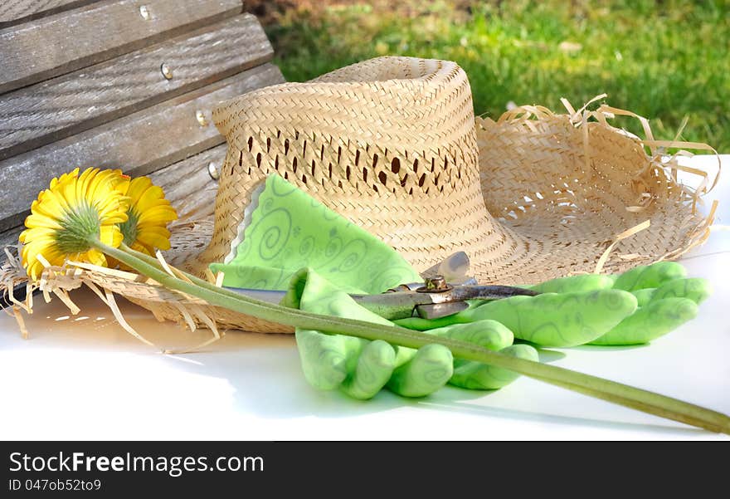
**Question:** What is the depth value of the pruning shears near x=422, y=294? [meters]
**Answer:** 0.944 meters from the camera.

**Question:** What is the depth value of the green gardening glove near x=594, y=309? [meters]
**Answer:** 0.883 meters from the camera.

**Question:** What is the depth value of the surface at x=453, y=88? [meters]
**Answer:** 1.127 meters from the camera.

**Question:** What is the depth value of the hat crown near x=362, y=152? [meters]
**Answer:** 1.075 meters from the camera.

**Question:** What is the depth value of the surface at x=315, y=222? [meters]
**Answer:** 1.032 meters from the camera.

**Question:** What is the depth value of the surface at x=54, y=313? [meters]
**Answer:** 1.075 meters from the camera.

